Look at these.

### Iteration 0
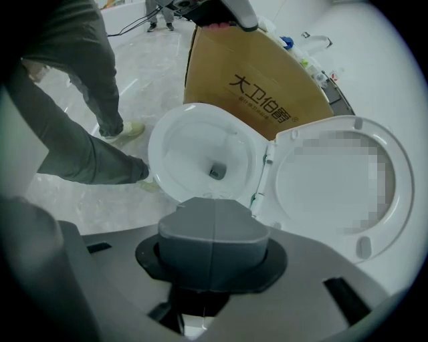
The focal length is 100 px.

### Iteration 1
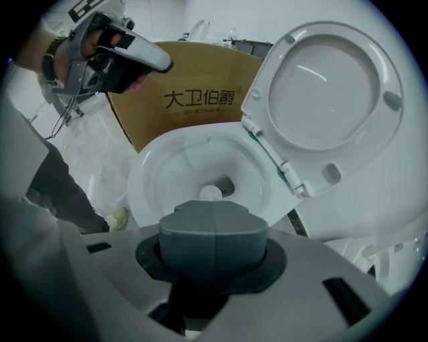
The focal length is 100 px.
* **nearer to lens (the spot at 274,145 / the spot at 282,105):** The spot at 282,105.
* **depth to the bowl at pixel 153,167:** 9.9 inches.
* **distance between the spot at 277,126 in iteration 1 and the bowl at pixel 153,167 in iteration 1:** 14.2 inches.
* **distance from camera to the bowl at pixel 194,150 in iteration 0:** 17.5 inches.
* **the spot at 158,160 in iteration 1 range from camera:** 10.6 inches.
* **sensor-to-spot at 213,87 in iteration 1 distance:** 15.1 inches.
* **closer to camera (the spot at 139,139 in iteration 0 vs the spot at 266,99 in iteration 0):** The spot at 266,99 in iteration 0.
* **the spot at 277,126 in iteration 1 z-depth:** 9.6 inches.
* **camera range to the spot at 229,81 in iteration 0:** 14.8 inches.
